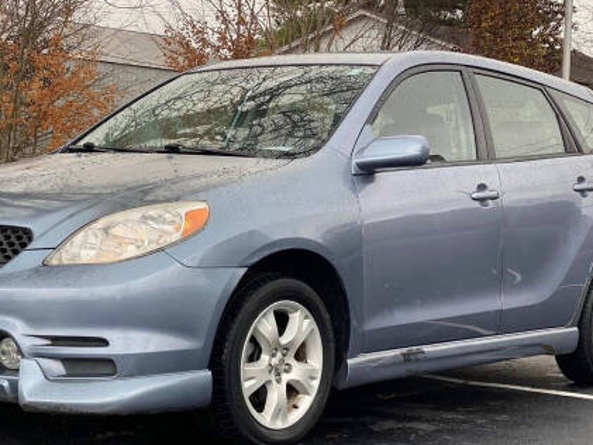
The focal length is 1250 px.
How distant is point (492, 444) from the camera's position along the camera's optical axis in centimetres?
574

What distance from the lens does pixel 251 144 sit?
5.81 m

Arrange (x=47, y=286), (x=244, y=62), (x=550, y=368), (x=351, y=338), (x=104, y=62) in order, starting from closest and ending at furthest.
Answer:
(x=47, y=286) → (x=351, y=338) → (x=244, y=62) → (x=550, y=368) → (x=104, y=62)

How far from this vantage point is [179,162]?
5.62 meters

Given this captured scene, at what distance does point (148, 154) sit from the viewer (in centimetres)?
596

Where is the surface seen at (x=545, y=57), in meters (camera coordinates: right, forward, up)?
(6.46, 32.95, 4.30)

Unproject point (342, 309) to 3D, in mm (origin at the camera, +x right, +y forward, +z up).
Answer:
(208, 5626, -388)

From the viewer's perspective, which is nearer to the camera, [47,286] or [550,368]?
[47,286]

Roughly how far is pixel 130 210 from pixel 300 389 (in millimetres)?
1132

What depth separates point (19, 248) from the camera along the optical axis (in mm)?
4952

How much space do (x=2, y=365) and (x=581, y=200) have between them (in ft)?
11.5

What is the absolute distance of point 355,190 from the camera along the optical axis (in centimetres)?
565

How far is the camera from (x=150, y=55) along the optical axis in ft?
84.7

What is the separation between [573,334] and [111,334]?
10.6 feet

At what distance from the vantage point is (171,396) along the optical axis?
16.0 ft

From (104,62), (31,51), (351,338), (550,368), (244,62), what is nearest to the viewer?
(351,338)

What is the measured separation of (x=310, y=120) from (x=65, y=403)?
1.90 metres

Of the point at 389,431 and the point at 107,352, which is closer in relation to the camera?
the point at 107,352

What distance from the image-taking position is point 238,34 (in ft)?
63.0

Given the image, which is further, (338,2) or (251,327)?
(338,2)

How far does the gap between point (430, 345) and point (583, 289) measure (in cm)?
142

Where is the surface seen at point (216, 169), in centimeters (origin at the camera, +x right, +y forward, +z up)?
(-35, 541, 23)

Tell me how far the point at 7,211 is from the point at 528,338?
9.82ft
